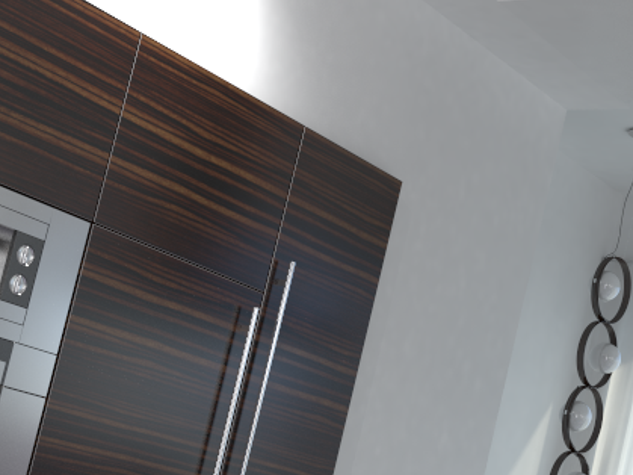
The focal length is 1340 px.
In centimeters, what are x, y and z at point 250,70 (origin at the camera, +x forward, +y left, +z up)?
(455, 23, 55)

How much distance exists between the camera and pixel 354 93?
4979mm

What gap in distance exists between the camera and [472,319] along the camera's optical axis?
222 inches

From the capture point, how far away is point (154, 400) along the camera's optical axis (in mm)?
4208

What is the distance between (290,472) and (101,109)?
1.52 m

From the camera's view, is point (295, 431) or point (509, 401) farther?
point (509, 401)

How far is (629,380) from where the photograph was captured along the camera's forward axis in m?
7.85

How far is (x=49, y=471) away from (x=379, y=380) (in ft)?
5.48

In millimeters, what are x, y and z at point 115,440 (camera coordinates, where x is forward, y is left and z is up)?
(4089, 623, -628)

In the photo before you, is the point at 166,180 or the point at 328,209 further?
the point at 328,209

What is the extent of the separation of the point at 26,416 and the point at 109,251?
56cm

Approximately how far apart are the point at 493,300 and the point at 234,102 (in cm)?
183

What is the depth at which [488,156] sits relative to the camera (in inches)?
223

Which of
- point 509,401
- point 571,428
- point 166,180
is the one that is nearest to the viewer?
point 166,180

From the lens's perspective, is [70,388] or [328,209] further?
[328,209]

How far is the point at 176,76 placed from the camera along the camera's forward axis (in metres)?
4.21

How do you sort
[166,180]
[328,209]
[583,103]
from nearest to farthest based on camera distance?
[166,180] → [328,209] → [583,103]

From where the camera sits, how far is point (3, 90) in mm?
3721

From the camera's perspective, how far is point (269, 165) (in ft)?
15.0

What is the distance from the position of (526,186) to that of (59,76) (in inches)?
103

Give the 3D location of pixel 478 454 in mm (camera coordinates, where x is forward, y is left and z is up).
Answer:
(5751, -695, -933)

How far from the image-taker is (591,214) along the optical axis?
8073mm

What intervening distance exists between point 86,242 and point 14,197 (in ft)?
1.00
